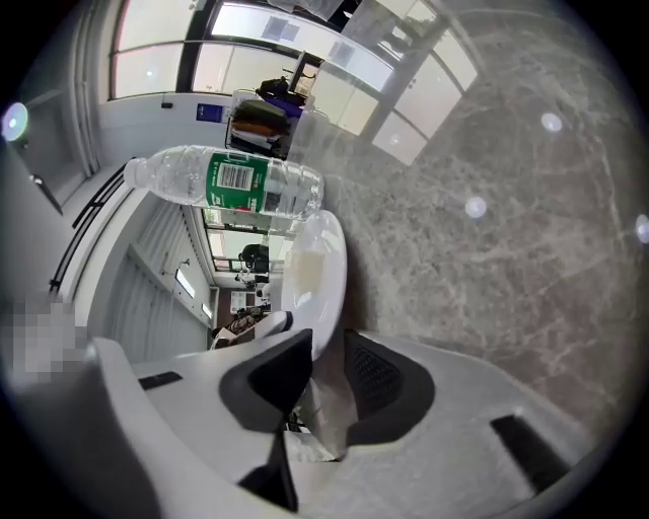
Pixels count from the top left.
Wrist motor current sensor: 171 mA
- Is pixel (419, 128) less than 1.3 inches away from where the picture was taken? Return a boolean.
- false
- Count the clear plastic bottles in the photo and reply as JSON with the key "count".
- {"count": 1}
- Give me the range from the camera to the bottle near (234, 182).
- 4.6 inches
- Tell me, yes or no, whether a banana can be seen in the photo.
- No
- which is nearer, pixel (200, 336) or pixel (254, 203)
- pixel (254, 203)
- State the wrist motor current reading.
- 171 mA
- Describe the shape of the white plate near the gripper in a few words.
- round and shallow
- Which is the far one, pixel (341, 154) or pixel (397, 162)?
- pixel (341, 154)
